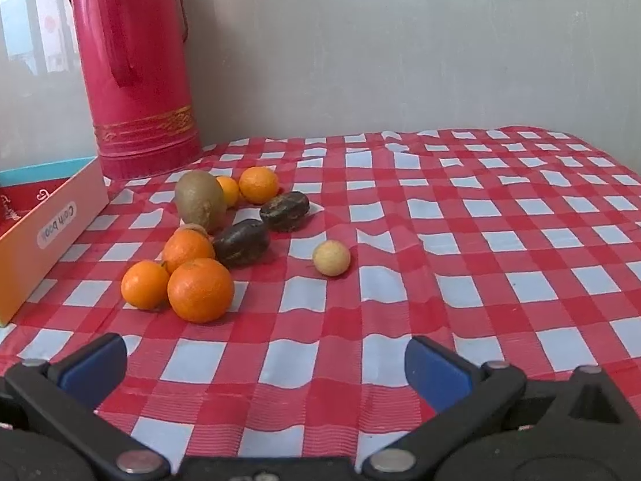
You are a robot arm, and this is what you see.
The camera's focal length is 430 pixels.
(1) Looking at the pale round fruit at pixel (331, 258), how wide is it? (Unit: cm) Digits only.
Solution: 2.5
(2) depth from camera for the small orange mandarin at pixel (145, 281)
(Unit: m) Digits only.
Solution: 0.277
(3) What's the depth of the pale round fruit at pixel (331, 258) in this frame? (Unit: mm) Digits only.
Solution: 288
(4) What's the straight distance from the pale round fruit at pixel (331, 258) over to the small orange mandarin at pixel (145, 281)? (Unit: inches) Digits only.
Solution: 4.9
